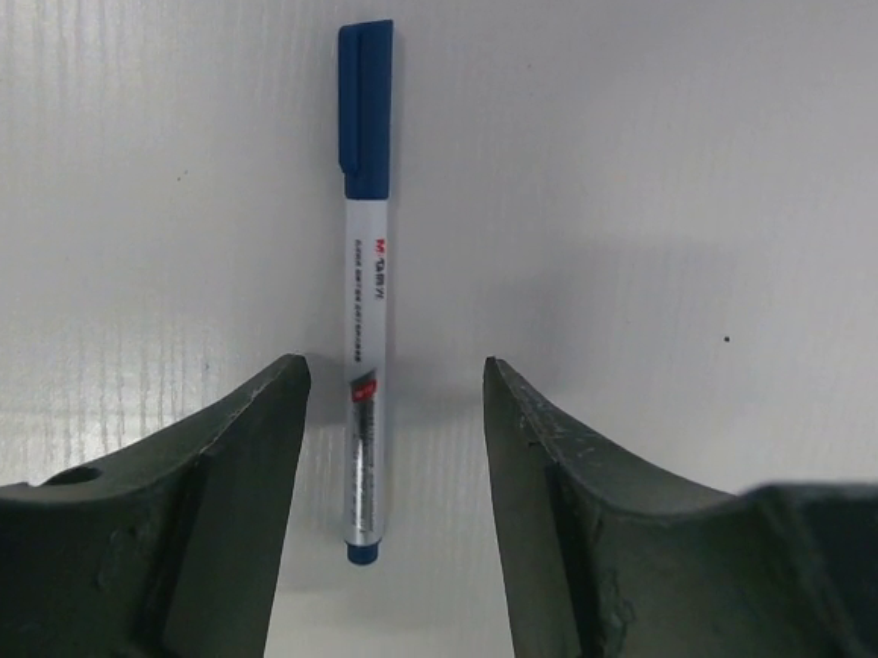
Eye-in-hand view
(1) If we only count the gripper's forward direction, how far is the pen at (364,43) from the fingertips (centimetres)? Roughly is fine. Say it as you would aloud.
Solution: Five centimetres
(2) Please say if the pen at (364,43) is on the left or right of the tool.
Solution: Left
